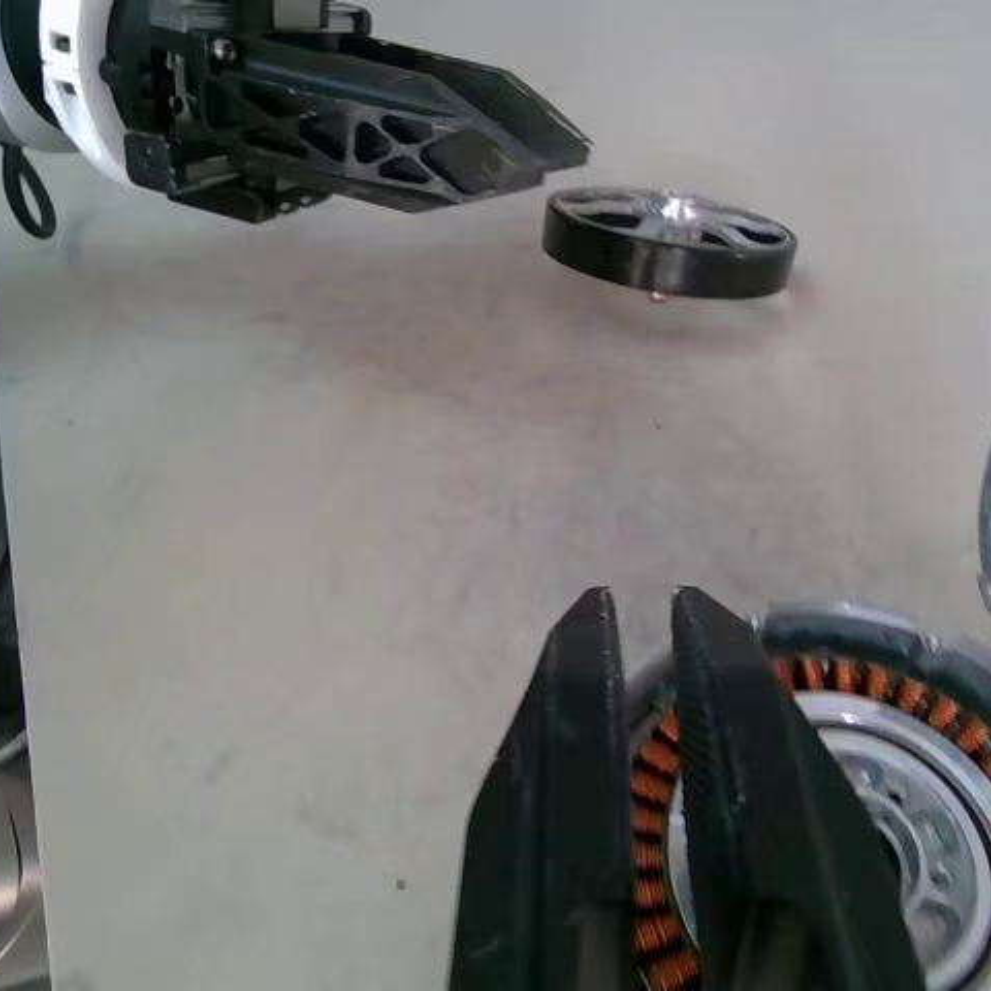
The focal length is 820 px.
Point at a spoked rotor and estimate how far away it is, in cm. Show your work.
Position in the image: (667, 242)
Edges: (544, 229), (792, 260)
Apparent span = sqrt((792 - 544)**2 + (260 - 229)**2) = 250 px
True span ~ 7.5 cm
Distance = focal length * true span / apparent span = 820 * 7.5 / 250 = 24.6 cm
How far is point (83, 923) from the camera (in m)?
0.140
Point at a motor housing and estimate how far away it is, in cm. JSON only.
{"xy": [894, 808], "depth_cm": 12.9}
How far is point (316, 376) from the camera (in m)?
0.245
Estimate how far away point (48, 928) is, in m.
0.139
